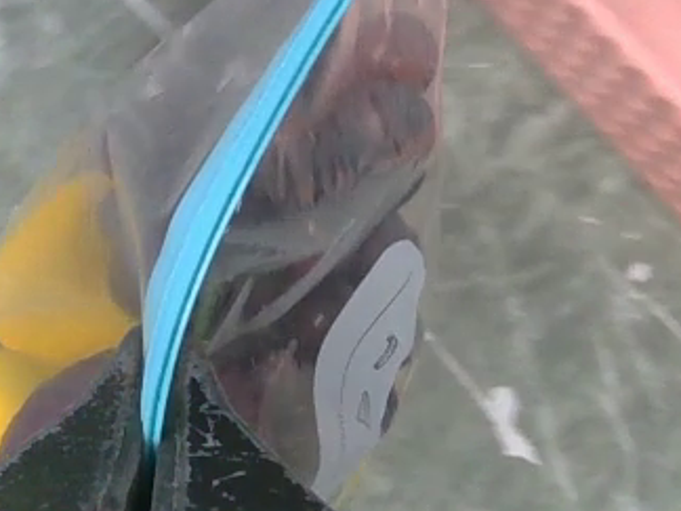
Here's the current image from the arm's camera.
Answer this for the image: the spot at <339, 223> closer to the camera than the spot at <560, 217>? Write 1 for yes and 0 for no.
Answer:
1
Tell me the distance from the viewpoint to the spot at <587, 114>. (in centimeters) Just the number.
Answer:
39.7
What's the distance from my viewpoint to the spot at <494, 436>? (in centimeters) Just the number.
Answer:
38.3
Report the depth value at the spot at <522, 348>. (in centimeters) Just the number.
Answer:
38.9
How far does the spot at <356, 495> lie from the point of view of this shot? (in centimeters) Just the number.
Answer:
37.6
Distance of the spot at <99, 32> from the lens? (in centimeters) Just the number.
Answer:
39.9
